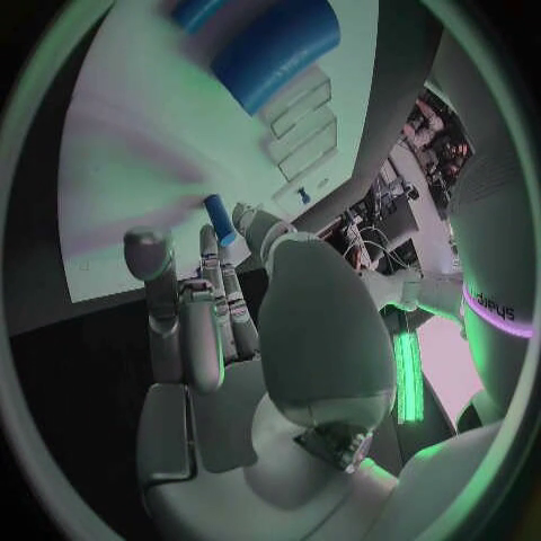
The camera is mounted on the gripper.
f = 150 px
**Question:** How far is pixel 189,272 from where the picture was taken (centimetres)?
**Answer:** 27.2 cm

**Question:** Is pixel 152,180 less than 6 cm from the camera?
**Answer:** No

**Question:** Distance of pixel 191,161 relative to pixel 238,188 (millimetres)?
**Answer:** 65 mm

